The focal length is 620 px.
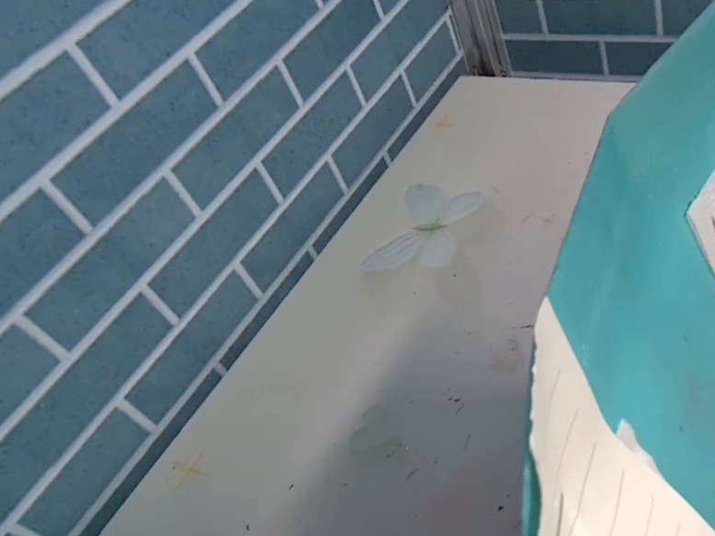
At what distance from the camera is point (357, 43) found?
24.11 inches

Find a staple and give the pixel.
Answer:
[558, 518]

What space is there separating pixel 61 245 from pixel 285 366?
15.2cm

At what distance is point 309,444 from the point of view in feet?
1.430

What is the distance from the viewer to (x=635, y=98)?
14.5 cm

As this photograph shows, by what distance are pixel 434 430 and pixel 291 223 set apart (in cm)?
24.6

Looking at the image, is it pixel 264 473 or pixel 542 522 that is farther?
pixel 264 473

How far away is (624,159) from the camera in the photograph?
140 millimetres

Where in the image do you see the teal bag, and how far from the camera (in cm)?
[690,304], 15.4 cm

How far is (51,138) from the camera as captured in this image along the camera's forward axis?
44.6cm

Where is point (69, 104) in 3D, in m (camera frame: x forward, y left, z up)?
(0.452, 0.159, 0.086)

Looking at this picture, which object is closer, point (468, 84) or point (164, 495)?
point (164, 495)

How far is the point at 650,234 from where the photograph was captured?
144mm

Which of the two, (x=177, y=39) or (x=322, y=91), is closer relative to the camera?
(x=177, y=39)

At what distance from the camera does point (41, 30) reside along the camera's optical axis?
1.437 feet

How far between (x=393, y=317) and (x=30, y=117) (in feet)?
0.776

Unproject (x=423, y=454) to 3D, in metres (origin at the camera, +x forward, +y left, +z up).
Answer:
(0.388, -0.042, -0.111)

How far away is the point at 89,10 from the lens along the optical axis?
17.89 inches

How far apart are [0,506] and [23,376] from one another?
0.248 ft
